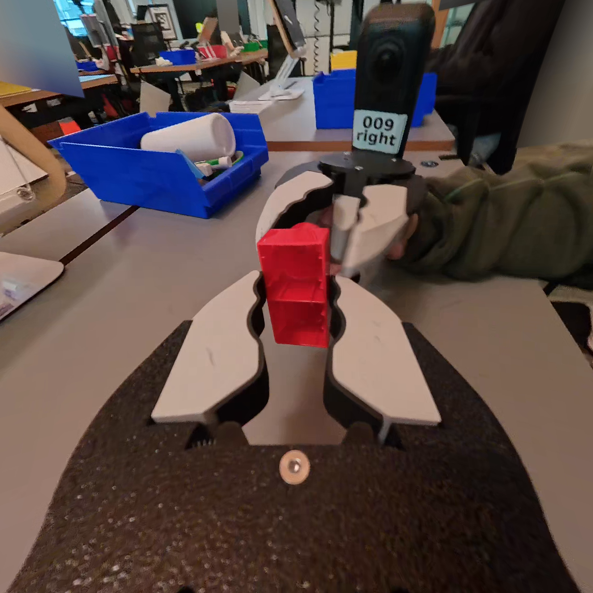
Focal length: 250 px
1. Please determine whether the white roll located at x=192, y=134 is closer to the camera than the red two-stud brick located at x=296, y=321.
No.
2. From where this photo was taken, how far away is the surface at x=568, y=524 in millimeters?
140 millimetres.
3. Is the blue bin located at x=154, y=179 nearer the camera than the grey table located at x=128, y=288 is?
No.
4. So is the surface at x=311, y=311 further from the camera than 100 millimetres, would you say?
Yes.
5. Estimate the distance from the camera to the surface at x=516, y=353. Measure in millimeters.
213 millimetres.
